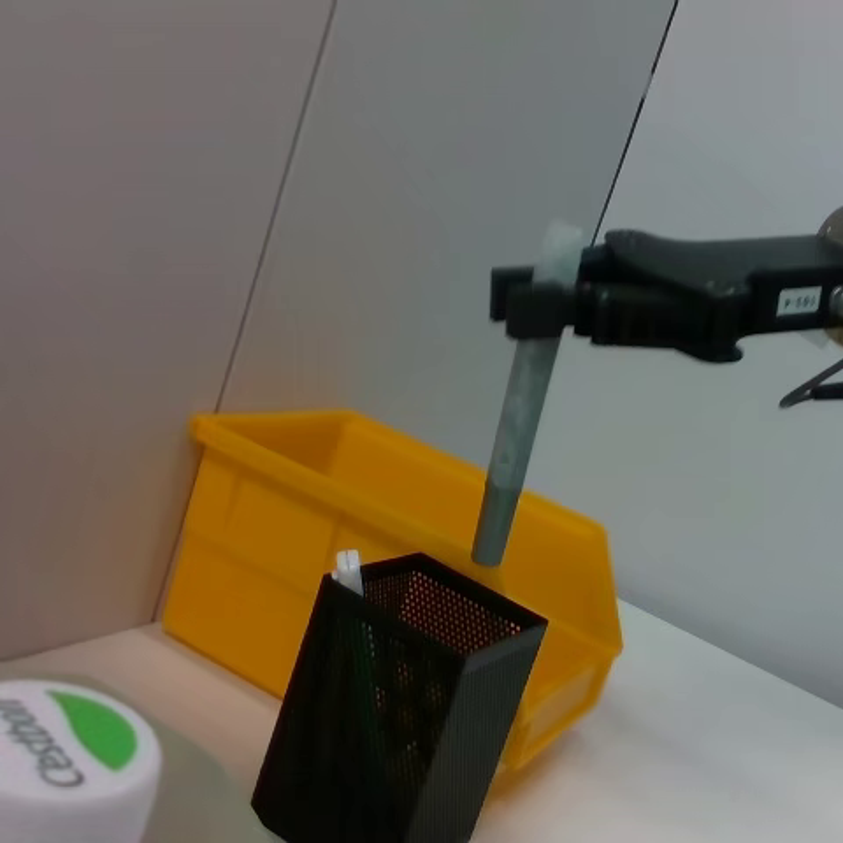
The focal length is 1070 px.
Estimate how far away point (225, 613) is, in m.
0.549
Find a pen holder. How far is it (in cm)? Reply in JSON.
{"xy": [411, 671], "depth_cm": 40.4}
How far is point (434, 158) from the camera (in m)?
0.649
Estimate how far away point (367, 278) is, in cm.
63.4
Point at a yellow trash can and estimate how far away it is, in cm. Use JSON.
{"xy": [294, 487], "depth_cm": 52.0}
